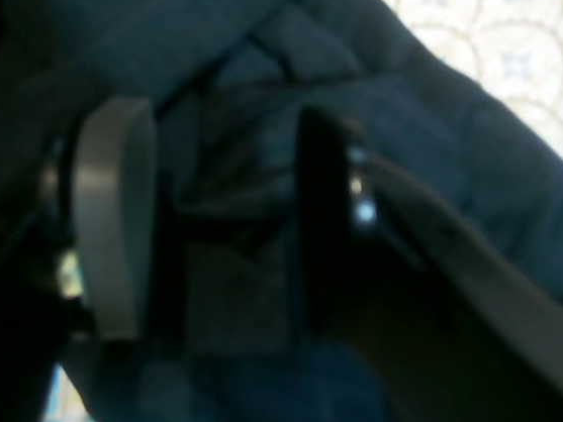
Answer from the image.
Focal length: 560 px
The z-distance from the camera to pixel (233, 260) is 16.7 centimetres.
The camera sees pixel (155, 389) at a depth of 16.2 centimetres.
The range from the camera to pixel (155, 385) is 16.2 centimetres.
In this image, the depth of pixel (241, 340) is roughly 16.3 centimetres.
